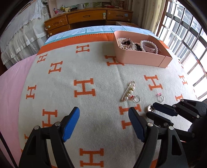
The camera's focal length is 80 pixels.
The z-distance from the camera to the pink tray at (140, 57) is 179 mm.
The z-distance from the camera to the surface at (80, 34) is 296 mm.
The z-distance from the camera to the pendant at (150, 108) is 142 mm.
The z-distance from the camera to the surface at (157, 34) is 627 mm.
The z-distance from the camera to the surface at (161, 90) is 164 mm.
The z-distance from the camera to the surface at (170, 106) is 109 mm.
